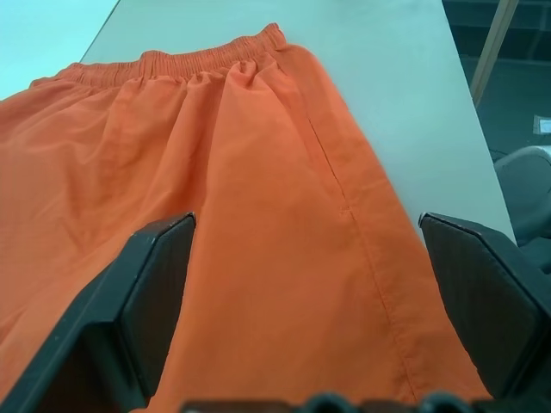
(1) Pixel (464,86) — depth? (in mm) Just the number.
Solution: 256
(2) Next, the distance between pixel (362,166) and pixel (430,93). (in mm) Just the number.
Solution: 95
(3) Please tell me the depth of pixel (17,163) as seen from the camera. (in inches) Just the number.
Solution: 10.0
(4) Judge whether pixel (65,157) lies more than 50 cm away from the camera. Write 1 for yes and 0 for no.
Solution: 0
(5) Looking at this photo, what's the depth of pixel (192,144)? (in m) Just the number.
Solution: 0.237
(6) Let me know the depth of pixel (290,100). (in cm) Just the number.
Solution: 25.8
